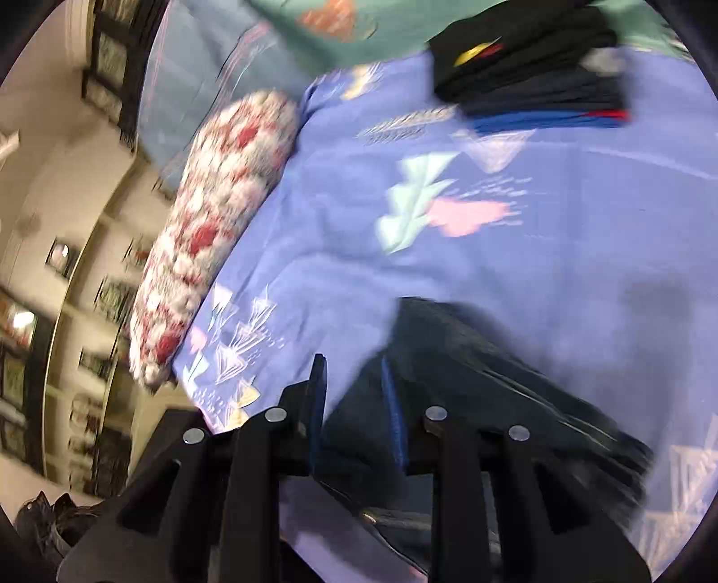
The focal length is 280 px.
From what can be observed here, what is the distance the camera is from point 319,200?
435 mm

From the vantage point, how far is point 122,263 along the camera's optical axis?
163.3 cm

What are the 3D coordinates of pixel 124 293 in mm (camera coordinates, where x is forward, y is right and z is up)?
(1673, -1892, -1)

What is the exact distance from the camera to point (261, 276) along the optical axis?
460 mm

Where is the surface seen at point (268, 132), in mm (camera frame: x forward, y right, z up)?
(549, -204, 377)

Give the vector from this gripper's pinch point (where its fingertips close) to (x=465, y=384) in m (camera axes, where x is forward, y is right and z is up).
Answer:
(0.031, 0.069, -0.022)

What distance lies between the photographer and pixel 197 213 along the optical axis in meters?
0.541

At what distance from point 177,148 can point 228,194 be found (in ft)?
3.392

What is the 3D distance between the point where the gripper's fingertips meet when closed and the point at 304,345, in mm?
207

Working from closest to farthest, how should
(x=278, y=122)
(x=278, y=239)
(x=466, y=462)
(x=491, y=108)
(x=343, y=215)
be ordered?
(x=466, y=462) < (x=491, y=108) < (x=343, y=215) < (x=278, y=239) < (x=278, y=122)

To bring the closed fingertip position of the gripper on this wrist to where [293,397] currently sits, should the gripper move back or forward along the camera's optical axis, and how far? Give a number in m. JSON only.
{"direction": "back", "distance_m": 0.036}

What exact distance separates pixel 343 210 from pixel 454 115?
0.210 meters

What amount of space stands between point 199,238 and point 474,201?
53.9 cm

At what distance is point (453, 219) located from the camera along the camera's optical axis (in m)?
0.268

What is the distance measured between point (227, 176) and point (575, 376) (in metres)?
0.688

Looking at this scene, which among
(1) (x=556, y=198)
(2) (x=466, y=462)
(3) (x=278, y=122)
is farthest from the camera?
(3) (x=278, y=122)

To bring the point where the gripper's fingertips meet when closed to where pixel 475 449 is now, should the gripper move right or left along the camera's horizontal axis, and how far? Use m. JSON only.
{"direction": "right", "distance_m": 0.034}

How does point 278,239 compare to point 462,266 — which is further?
point 278,239

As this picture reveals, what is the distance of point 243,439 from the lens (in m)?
0.067

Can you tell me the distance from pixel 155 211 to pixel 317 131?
202.9 cm

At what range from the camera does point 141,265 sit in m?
1.761

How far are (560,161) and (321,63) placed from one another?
62.7 centimetres

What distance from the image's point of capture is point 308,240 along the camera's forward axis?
412mm

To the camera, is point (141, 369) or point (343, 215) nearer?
point (343, 215)

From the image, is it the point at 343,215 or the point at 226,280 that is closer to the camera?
the point at 343,215

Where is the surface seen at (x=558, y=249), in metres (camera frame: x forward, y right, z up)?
(0.187, 0.172, 0.037)

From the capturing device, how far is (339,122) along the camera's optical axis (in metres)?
0.469
